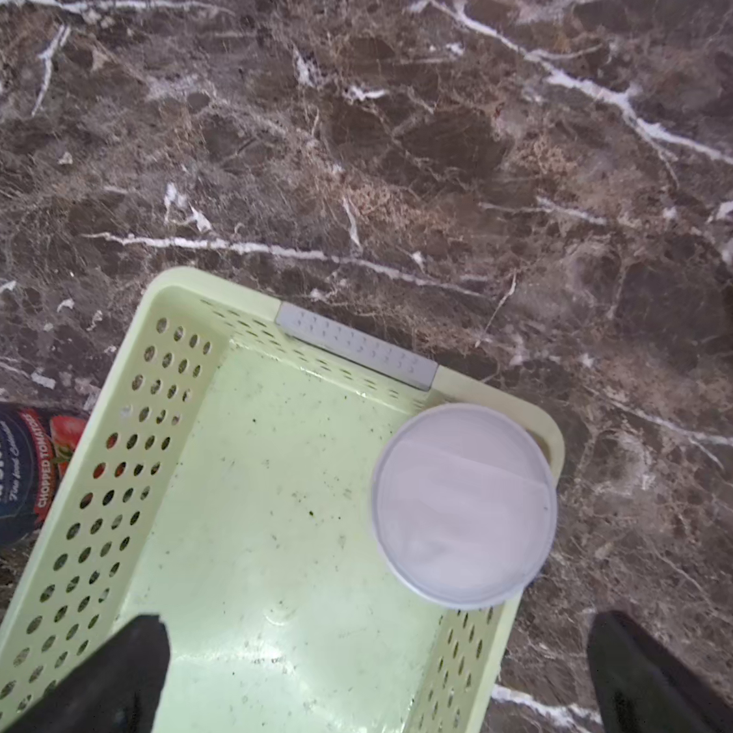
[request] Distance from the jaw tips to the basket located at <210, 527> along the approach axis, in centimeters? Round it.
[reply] Approximately 15 centimeters.
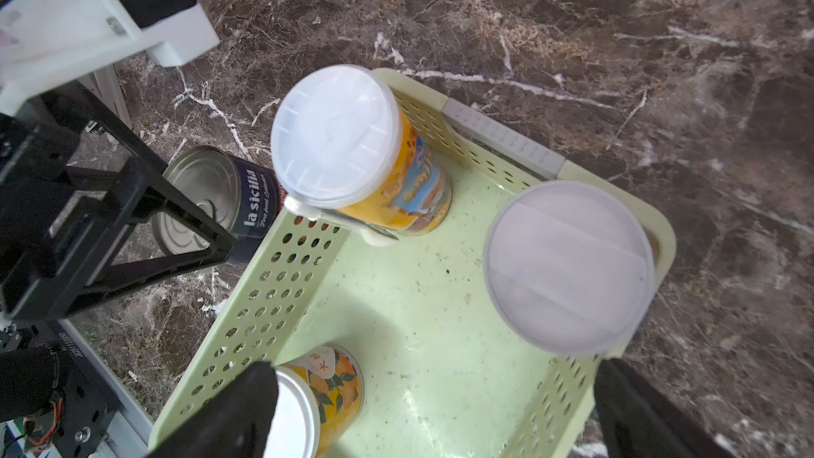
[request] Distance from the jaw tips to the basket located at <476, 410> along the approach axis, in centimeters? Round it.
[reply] Approximately 9 centimeters.
